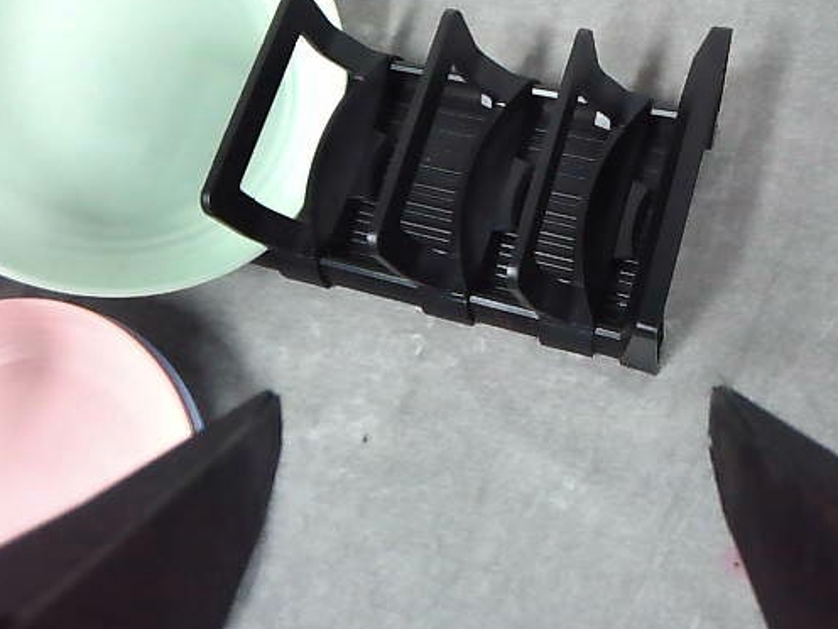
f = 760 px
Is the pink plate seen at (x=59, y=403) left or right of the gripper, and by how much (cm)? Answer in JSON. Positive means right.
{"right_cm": -21}

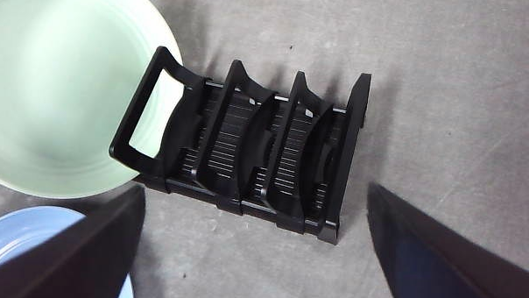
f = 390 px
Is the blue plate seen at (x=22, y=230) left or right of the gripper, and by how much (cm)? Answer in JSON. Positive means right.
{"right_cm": -22}

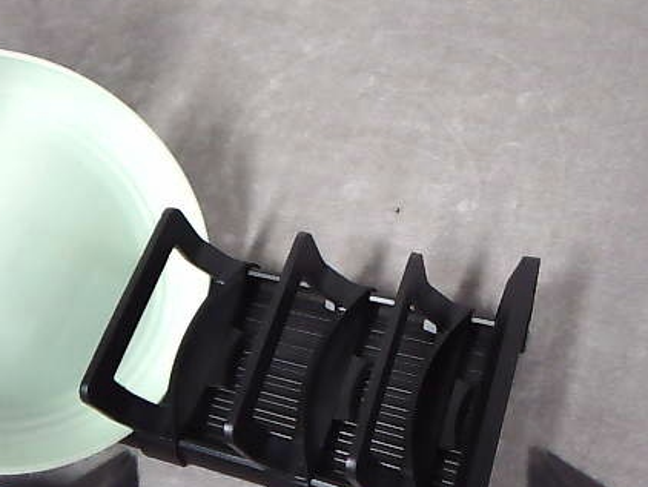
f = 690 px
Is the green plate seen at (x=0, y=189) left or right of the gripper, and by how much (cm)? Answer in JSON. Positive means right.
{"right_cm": -17}

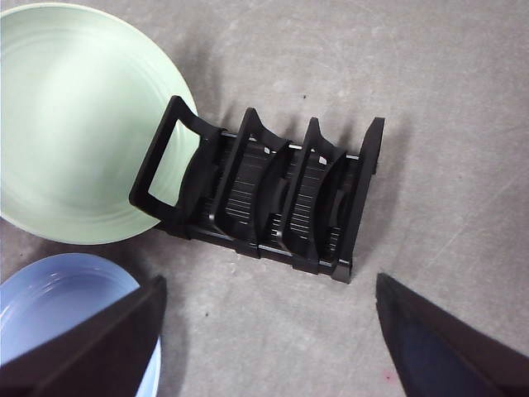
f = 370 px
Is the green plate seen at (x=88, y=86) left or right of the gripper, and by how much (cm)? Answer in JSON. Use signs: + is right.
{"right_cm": -16}

